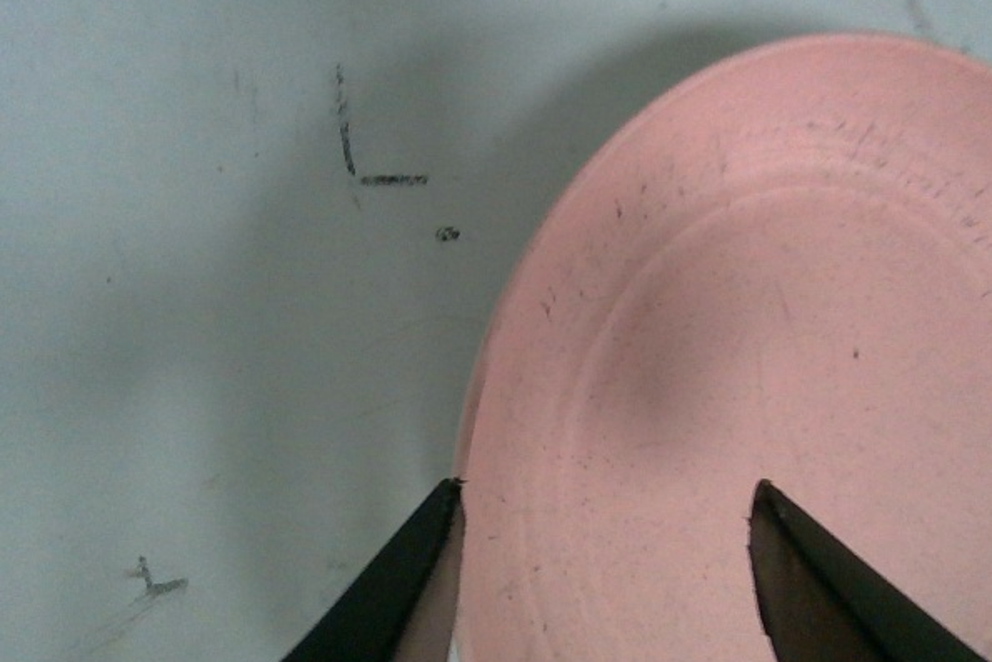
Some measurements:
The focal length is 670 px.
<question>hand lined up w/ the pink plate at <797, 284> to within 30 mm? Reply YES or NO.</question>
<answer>NO</answer>
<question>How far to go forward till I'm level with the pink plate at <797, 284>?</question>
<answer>That'd be 91 mm.</answer>
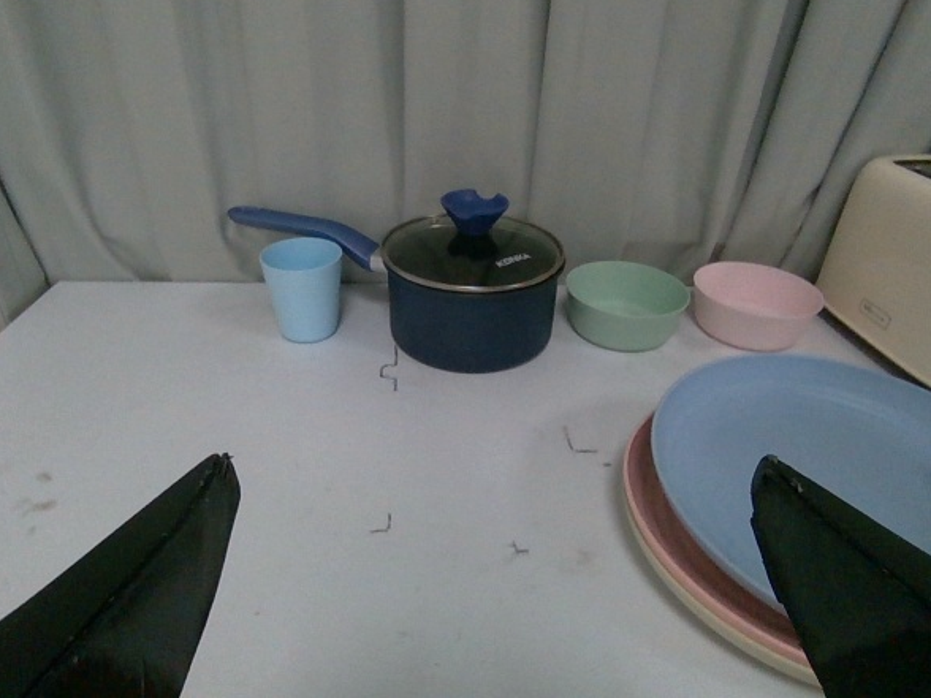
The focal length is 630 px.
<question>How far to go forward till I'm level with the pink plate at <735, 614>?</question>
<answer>That'd be 129 mm.</answer>
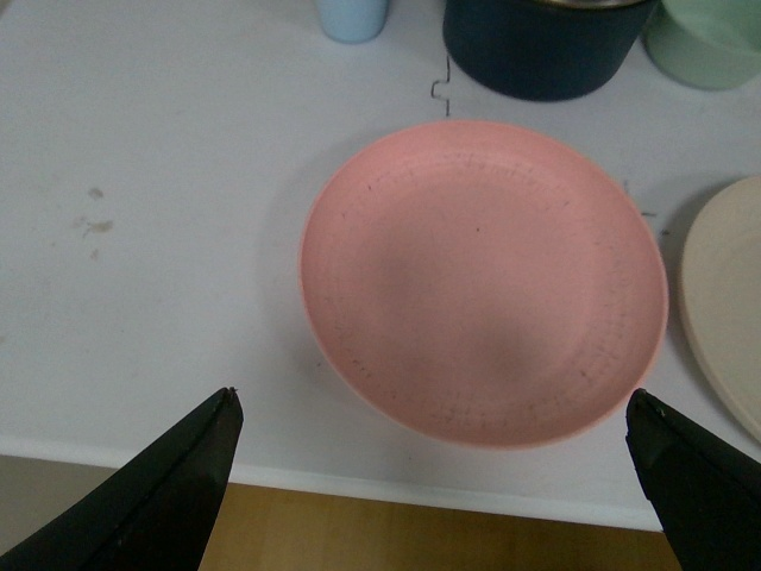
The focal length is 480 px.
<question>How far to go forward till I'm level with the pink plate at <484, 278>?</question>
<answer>That'd be 205 mm.</answer>
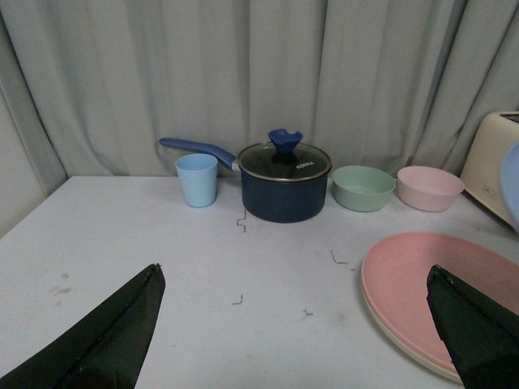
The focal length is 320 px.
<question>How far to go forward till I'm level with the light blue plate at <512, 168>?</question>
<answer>That'd be 244 mm.</answer>
